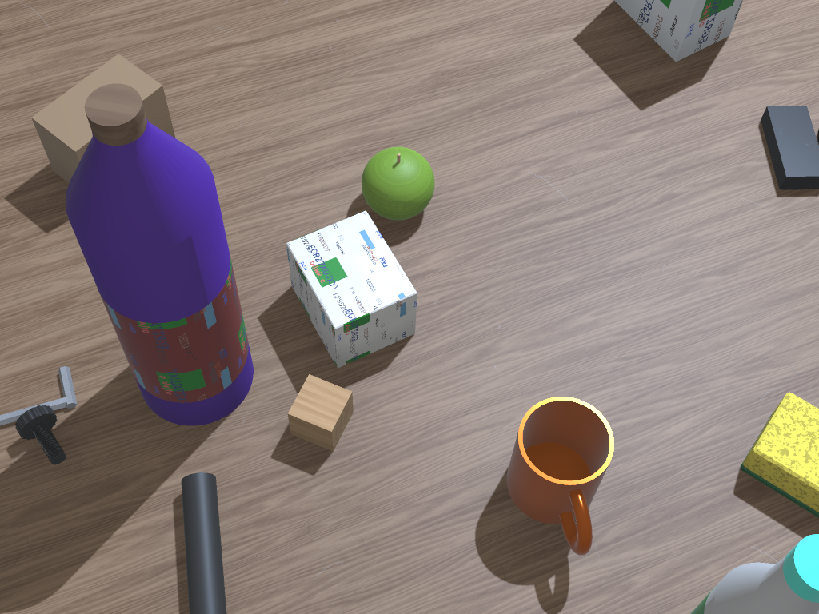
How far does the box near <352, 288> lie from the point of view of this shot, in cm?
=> It's 81.2 centimetres away.
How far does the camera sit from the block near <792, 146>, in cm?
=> The depth is 95.1 centimetres.
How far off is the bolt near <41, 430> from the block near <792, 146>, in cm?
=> Looks like 66.8 centimetres.
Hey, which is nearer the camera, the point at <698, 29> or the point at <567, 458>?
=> The point at <567, 458> is nearer the lens.
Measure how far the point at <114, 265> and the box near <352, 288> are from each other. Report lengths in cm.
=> roughly 22.2 centimetres
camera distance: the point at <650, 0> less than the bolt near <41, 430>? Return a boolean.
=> False
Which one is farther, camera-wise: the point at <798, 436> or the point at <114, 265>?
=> the point at <798, 436>
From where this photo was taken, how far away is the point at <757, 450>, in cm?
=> Roughly 78.1 centimetres.
